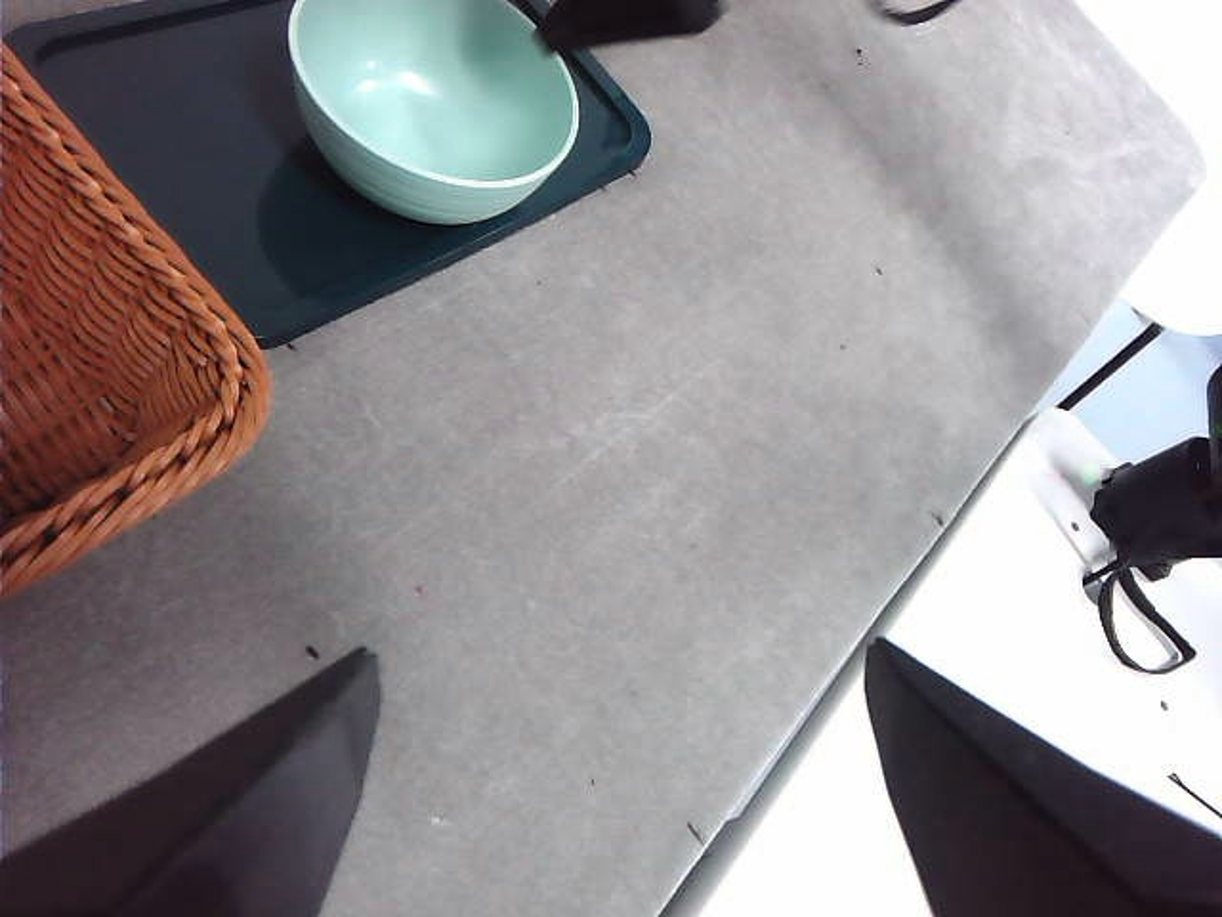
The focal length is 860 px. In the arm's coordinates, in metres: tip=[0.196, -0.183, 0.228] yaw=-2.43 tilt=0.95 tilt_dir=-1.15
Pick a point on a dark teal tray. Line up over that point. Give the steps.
Dark teal tray: at (176, 86)
Going straight down, the gripper lands at: (400, 845)
Offset right in the image ≈ -0.135 m
Offset up in the image ≈ 0.288 m
Image right, in the arm's axes = (cos(yaw), sin(yaw)) = (cos(-2.43), sin(-2.43)) = (-0.757, -0.653)
Image up, in the arm's axes = (-sin(yaw), cos(yaw)) = (0.653, -0.757)
Move = offset right × image right + offset up × image up = -0.135 × (-0.757, -0.653) + 0.288 × (0.653, -0.757) = (0.290, -0.130) m
Target = tip + move = (0.196, -0.183) + (0.290, -0.130) = (0.486, -0.313) m
Length of the move = √(0.290² + (-0.130)²) = 0.318 m
Lined up before the move (within 0.02 m)? 0.318 ≥ 0.02, so no
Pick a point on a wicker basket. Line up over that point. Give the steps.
Wicker basket: at (134, 377)
Going straight down, the gripper lands at: (400, 845)
Offset right in the image ≈ -0.111 m
Offset up in the image ≈ 0.136 m
Image right, in the arm's axes = (cos(yaw), sin(yaw)) = (cos(-2.43), sin(-2.43)) = (-0.757, -0.653)
Image up, in the arm's axes = (-sin(yaw), cos(yaw)) = (0.653, -0.757)
Move = offset right × image right + offset up × image up = -0.111 × (-0.757, -0.653) + 0.136 × (0.653, -0.757) = (0.173, -0.030) m
Target = tip + move = (0.196, -0.183) + (0.173, -0.030) = (0.369, -0.213) m
Length of the move = √(0.173² + (-0.030)²) = 0.176 m
Lined up before the move (within 0.02 m)? 0.176 ≥ 0.02, so no
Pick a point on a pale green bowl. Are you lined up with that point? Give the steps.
Pale green bowl: at (434, 104)
Going straight down, the gripper lands at: (400, 845)
Offset right in the image ≈ -0.030 m, after correcting for the viewing angle (in raw pixels, the point is right of the landing spot)
Offset up in the image ≈ 0.326 m
Image right, in the arm's axes = (cos(yaw), sin(yaw)) = (cos(-2.43), sin(-2.43)) = (-0.757, -0.653)
Image up, in the arm's axes = (-sin(yaw), cos(yaw)) = (0.653, -0.757)
Move = offset right × image right + offset up × image up = -0.030 × (-0.757, -0.653) + 0.326 × (0.653, -0.757) = (0.236, -0.227) m
Target = tip + move = (0.196, -0.183) + (0.236, -0.227) = (0.432, -0.410) m
Length of the move = √(0.236² + (-0.227)²) = 0.327 m
Lined up (within 0.02 m)? 0.327 ≥ 0.02, so no
